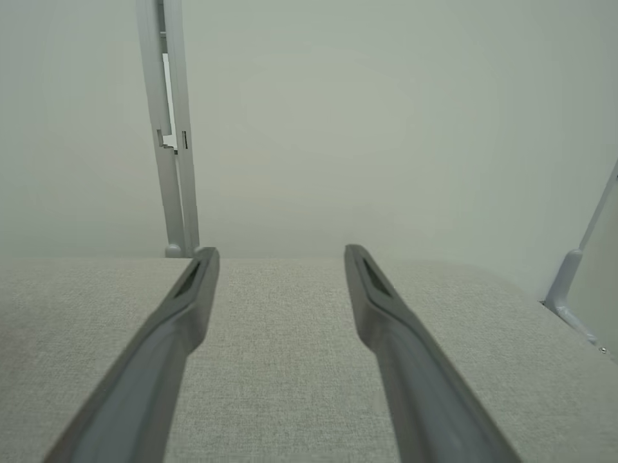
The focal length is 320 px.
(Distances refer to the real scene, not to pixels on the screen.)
Straight-line distance, the spot at pixel (259,95) to the spot at pixel (74,42): thirty-six centimetres.
The range from the camera to the spot at pixel (65,315) is twenty-nine centimetres.
Relative to the camera, the spot at pixel (423,220) sits at a depth of seventy-seven centimetres.
The direct distance between the spot at pixel (373,96) and the spot at pixel (423,220) works out to thirty-one centimetres.
How much farther the spot at pixel (74,42) is than the spot at pixel (268,397) from the camera: thirty centimetres.
